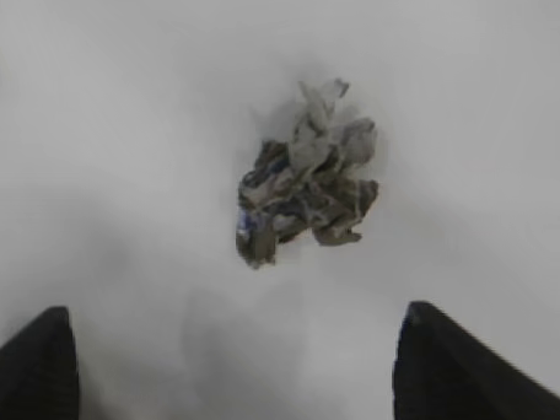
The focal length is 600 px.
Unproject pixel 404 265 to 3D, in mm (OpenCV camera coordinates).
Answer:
(35, 16, 175)

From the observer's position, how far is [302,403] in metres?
0.179

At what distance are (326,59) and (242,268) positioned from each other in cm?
6.3

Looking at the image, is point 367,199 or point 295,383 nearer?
point 367,199

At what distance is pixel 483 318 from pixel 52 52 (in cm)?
14.3

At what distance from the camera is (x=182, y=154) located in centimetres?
16.9

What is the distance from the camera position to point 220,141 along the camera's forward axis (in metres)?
0.169

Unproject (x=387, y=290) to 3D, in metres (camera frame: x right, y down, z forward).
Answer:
(0.030, 0.023, 0.175)

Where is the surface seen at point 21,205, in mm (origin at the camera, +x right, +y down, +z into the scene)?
(-74, -1, 169)

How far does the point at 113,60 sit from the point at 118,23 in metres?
0.010

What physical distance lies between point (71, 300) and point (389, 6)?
0.122m

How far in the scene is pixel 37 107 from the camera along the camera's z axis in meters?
0.166

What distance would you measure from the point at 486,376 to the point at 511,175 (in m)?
0.094

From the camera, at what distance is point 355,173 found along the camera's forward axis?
0.563 ft

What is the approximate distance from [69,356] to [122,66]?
87 mm

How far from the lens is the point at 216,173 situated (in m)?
0.170

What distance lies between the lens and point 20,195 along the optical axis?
0.168m

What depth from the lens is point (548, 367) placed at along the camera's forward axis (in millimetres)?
180

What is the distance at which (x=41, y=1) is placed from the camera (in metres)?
0.162
